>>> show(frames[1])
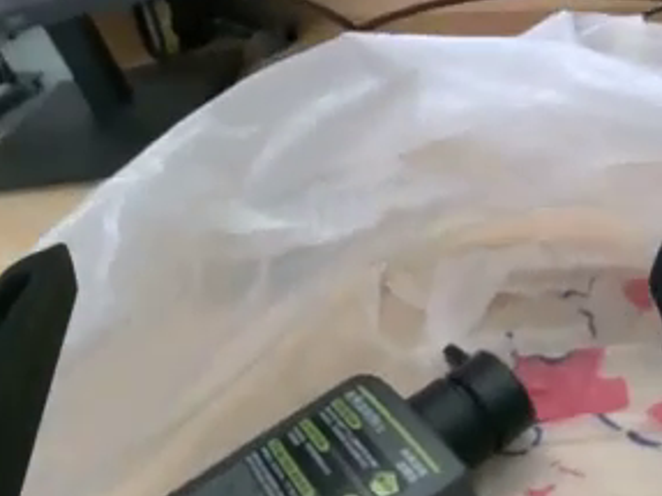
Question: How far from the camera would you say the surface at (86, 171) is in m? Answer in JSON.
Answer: {"value_m": 0.564}

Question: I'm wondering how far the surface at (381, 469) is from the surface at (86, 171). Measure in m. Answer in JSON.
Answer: {"value_m": 0.414}

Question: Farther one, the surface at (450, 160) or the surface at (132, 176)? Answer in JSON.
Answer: {"value": "surface at (450, 160)"}

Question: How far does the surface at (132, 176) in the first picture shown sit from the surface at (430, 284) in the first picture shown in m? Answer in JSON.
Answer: {"value_m": 0.143}

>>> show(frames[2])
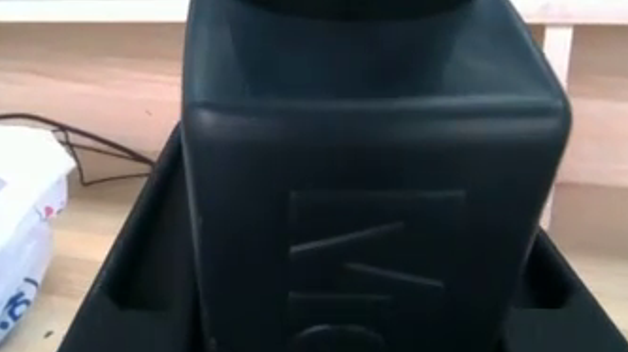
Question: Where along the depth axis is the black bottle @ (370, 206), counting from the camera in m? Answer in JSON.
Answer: {"value_m": 0.060}

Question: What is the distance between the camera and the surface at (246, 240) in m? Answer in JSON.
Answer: {"value_m": 0.062}

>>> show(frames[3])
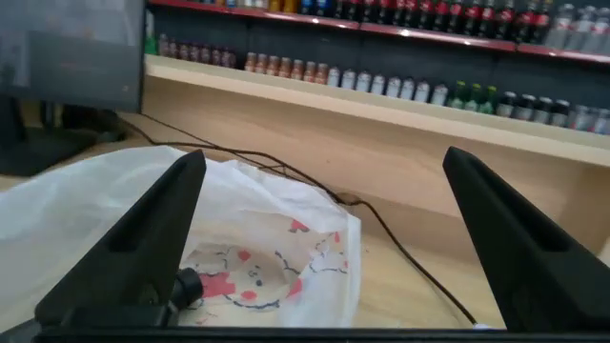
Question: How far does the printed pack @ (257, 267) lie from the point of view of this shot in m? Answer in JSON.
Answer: {"value_m": 0.339}

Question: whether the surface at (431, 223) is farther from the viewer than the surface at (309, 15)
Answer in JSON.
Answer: {"value": false}

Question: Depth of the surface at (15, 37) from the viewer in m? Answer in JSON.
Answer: {"value_m": 0.447}

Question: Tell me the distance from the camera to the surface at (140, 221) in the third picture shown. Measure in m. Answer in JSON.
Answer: {"value_m": 0.085}

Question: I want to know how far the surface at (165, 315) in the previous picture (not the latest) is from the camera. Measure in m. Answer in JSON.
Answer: {"value_m": 0.079}

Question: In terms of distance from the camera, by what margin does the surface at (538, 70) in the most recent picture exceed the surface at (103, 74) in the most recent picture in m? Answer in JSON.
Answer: {"value_m": 1.098}

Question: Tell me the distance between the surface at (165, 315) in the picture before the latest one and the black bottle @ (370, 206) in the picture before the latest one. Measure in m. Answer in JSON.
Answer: {"value_m": 0.035}

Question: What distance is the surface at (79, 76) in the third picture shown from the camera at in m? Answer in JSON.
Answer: {"value_m": 0.464}

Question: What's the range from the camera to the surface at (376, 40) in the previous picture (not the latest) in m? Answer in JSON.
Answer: {"value_m": 0.061}

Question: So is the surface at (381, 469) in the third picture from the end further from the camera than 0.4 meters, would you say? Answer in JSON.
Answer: {"value": false}

